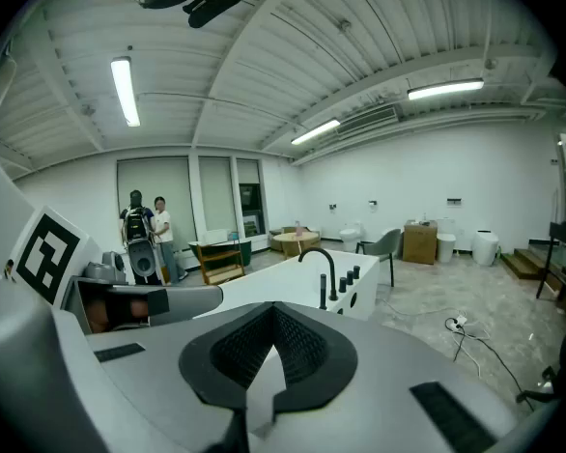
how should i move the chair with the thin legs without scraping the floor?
lift it by the sides of the seat or the frame and set it down gently instead of dragging it.
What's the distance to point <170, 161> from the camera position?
Depth: 246 cm.
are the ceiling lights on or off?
the ceiling lights are on.
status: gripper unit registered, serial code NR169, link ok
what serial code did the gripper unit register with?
it registered with serial code NR169.
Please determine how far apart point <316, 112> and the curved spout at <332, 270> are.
Approximately 260 cm.
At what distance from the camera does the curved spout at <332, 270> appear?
About 70 cm.
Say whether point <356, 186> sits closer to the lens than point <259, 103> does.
No
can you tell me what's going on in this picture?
it's a wide view from a gripper camera of a big white-walled room with a white tub and black faucet, some furniture and bathroom fixtures, and two people standing near the windows.
